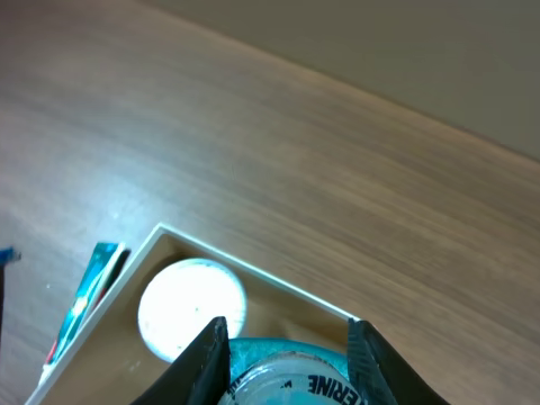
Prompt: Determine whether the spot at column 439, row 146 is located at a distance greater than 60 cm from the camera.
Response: No.

